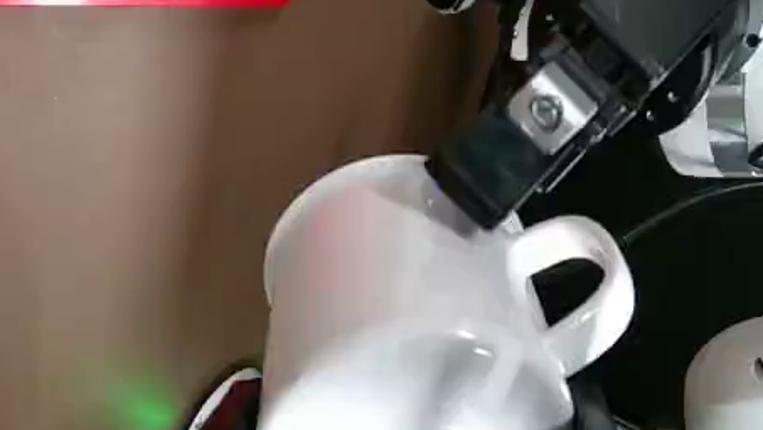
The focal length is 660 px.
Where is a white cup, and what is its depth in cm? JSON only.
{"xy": [415, 400], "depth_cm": 12.2}
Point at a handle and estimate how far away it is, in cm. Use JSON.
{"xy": [592, 329], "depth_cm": 14.0}
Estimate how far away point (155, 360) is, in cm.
70.2
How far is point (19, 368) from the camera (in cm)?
53.7
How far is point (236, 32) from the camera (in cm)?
61.0
